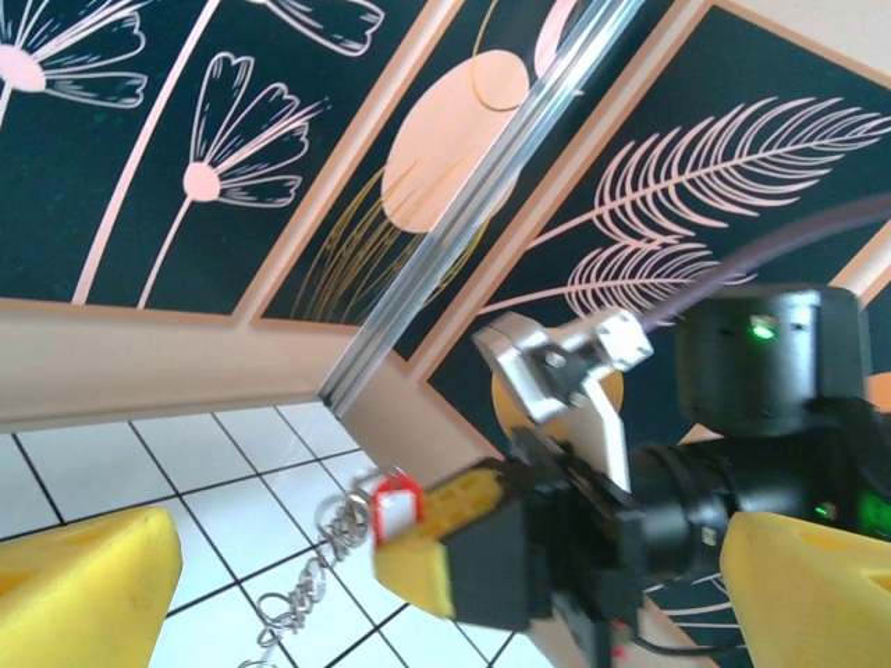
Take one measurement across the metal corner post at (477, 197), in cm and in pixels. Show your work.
Actual size ~ 5.1 cm
Endpoints: (462, 187), (492, 208)
Size in the image = sqrt((492 - 462)**2 + (208 - 187)**2) = 37 px
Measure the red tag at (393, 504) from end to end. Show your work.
Actual size ~ 2.3 cm
Endpoints: (372, 517), (419, 490)
Size in the image = sqrt((419 - 372)**2 + (517 - 490)**2) = 54 px
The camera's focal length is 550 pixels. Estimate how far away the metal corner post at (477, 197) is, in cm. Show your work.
Distance = focal length * actual size / size in the image = 550 * 5.1 / 37 = 75.8 cm
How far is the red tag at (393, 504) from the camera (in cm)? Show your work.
Distance = focal length * actual size / size in the image = 550 * 2.3 / 54 = 23.4 cm
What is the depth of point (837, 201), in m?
0.604
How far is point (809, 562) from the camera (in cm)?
7.4
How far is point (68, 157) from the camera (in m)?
0.373
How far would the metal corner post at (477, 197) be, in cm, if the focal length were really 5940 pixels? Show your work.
Distance = focal length * actual size / size in the image = 5940 * 5.1 / 37 = 818.8 cm
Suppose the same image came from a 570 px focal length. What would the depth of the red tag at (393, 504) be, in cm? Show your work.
Distance = focal length * actual size / size in the image = 570 * 2.3 / 54 = 24.3 cm
